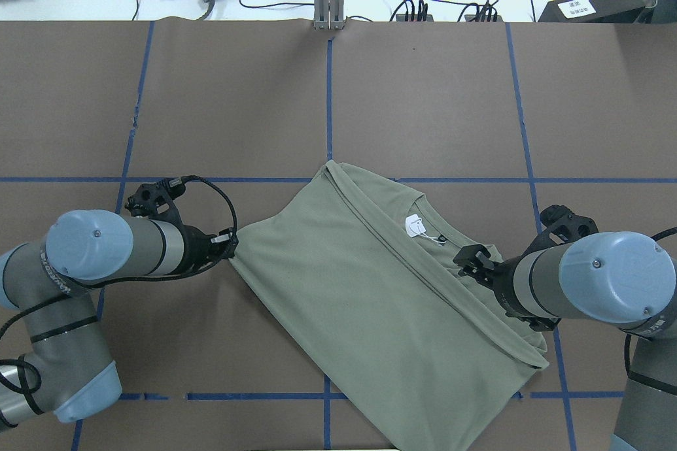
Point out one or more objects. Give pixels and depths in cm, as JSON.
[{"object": "aluminium frame post", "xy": [328, 14], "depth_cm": 99.1}, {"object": "black labelled box", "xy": [569, 11], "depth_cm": 109.9}]
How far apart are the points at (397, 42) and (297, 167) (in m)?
0.383
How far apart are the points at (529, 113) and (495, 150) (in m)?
0.119
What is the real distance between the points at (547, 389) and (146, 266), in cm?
65.7
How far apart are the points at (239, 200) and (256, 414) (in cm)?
39.1
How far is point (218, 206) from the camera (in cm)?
88.2
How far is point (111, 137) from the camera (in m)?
0.932
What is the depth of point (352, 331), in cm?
78.9
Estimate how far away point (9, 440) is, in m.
0.730
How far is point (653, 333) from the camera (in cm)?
41.0
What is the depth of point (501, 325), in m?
0.790
